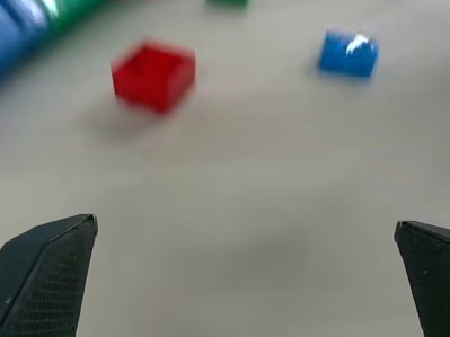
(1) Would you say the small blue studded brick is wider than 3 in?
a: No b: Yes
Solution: a
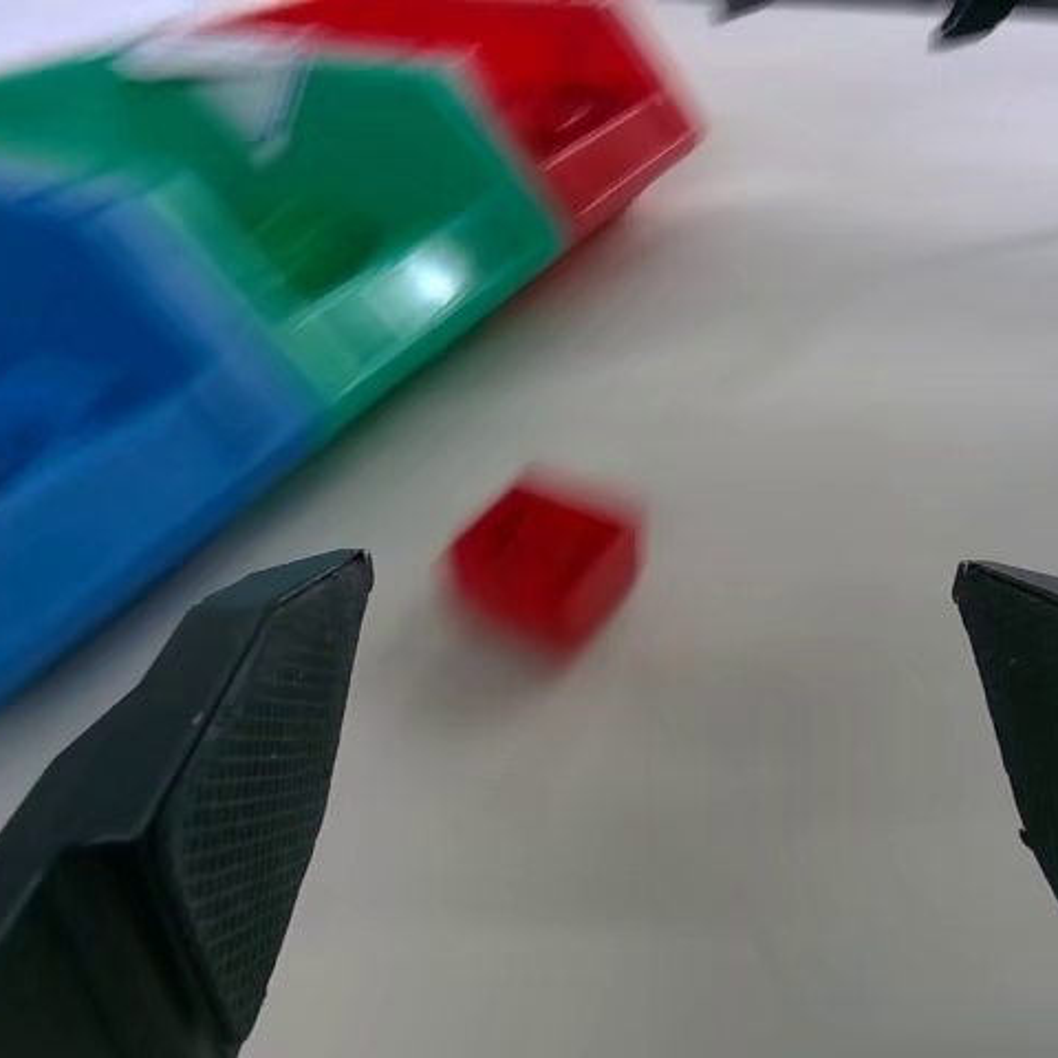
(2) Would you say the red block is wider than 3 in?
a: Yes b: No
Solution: b
